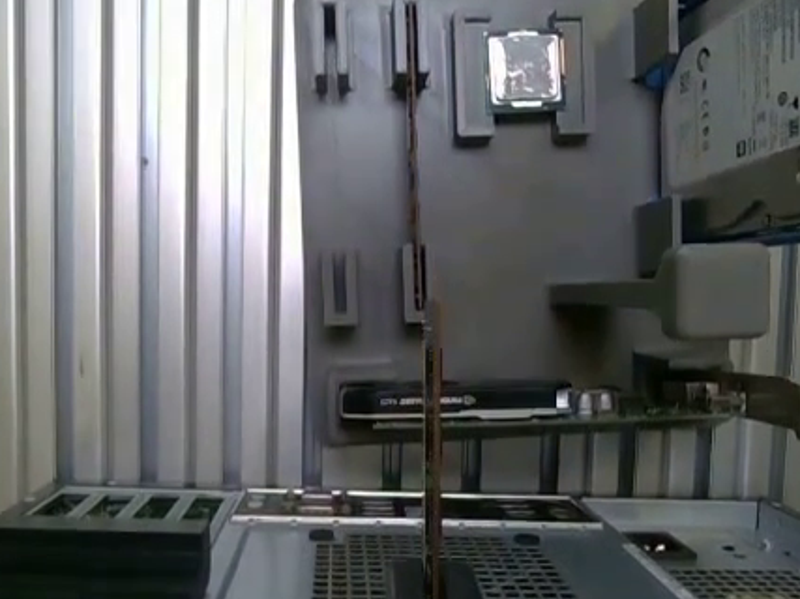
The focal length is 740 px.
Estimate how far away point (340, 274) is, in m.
0.34
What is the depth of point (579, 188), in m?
0.35
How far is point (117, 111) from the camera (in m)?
0.34
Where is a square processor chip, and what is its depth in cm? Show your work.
Position in the image: (523, 57)
Edges: (525, 30), (525, 109)
Apparent span = 109 − 30 = 79 px
Actual span ≈ 3.5 cm
Depth = focal length × actual span / apparent span = 740 × 3.5 / 79 = 32.8 cm
